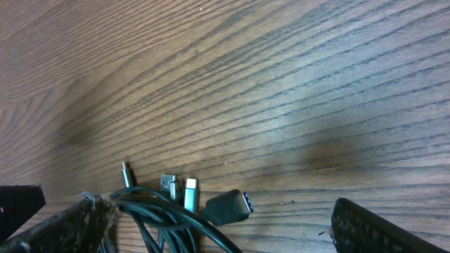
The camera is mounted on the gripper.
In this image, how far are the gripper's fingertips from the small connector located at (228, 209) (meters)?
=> 0.003 meters.
